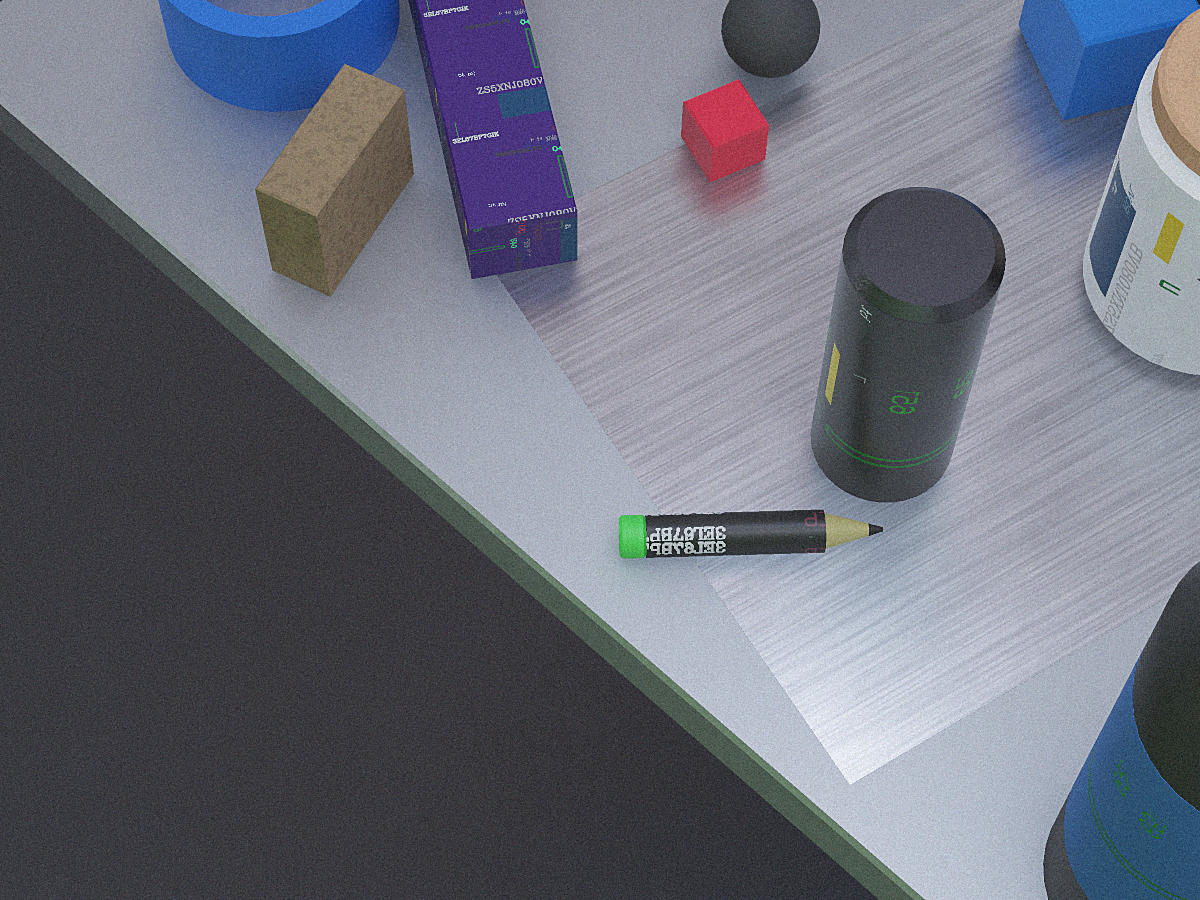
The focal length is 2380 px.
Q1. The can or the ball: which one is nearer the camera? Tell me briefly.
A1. The can is nearer.

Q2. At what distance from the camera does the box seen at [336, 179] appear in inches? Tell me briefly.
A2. The depth is 34.5 inches.

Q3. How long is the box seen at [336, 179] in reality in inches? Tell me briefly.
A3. Probably 3.4 inches.

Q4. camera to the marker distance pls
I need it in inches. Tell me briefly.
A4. Maybe 33.6 inches.

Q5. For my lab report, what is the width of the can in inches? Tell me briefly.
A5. Something like 2.0 inches.

